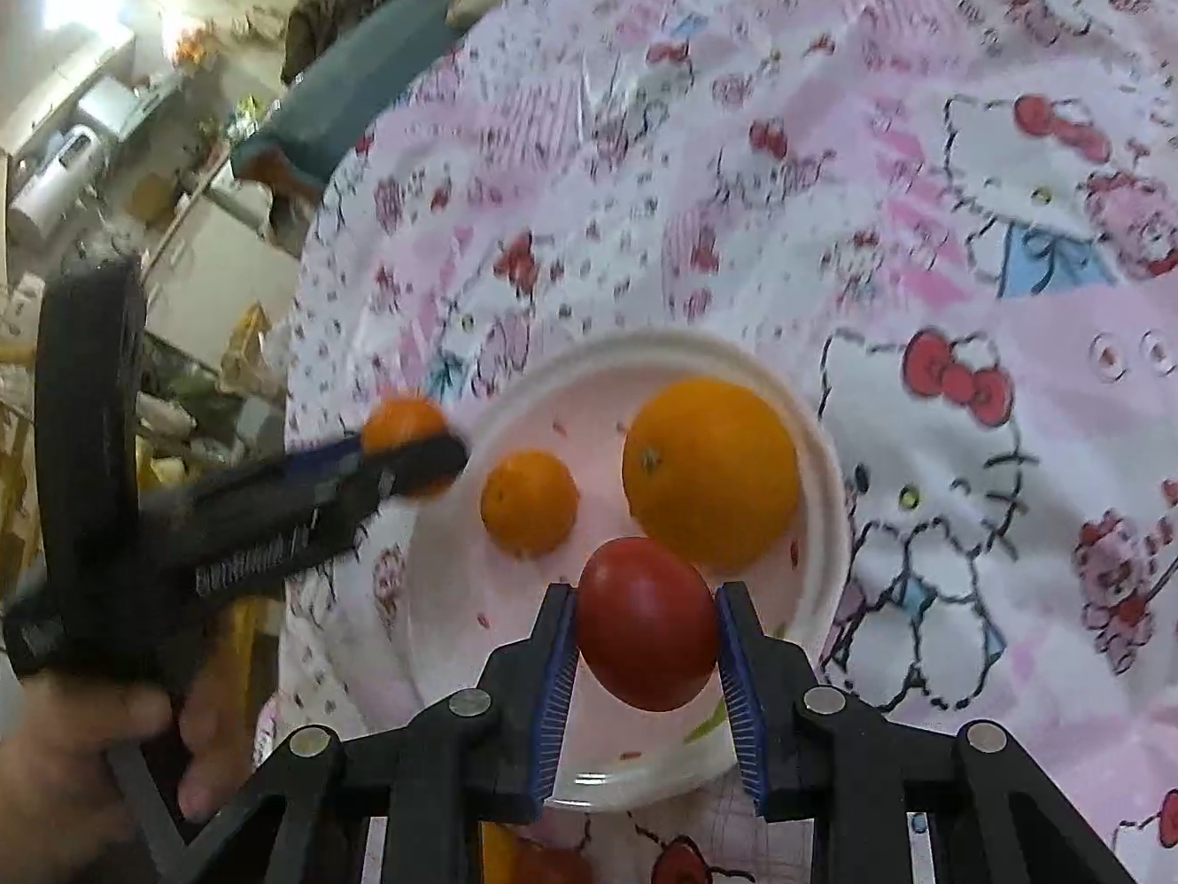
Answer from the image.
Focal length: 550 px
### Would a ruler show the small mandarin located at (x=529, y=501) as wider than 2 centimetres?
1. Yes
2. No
1

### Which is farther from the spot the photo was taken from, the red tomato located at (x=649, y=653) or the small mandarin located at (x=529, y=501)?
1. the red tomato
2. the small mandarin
2

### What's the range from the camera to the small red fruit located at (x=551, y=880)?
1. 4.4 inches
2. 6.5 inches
2

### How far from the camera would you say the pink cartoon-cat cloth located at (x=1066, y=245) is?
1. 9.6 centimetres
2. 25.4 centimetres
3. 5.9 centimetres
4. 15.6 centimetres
4

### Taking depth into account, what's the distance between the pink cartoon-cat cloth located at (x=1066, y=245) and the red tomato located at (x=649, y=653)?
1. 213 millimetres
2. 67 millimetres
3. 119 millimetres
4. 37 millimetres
1

